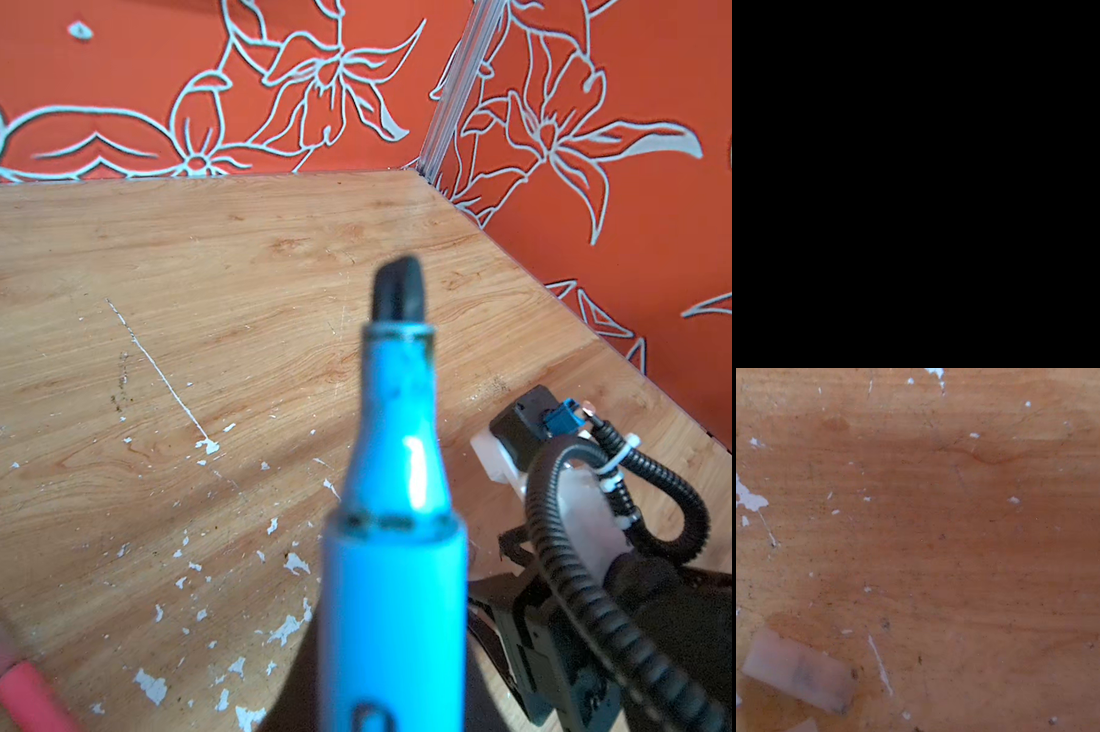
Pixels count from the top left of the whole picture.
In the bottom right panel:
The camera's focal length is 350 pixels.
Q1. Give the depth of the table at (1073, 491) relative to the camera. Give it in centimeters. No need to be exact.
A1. The camera is 16 cm from the table at (1073, 491).

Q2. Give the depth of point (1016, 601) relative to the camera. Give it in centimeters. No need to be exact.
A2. The camera is 15 cm from point (1016, 601).

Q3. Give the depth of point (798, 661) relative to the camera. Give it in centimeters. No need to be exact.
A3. The camera is 11 cm from point (798, 661).

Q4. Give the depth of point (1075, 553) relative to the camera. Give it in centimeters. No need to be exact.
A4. The camera is 16 cm from point (1075, 553).

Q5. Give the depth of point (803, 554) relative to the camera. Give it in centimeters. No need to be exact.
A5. The camera is 12 cm from point (803, 554).

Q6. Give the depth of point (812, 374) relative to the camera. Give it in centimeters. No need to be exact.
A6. The camera is 13 cm from point (812, 374).

